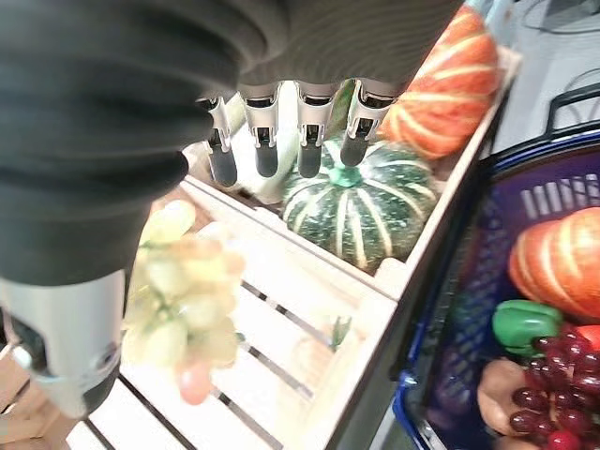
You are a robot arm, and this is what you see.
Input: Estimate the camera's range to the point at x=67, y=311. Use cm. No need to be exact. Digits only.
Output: 7
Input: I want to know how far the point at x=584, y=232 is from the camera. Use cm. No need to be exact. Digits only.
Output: 38
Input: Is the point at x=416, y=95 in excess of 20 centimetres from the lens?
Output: Yes.
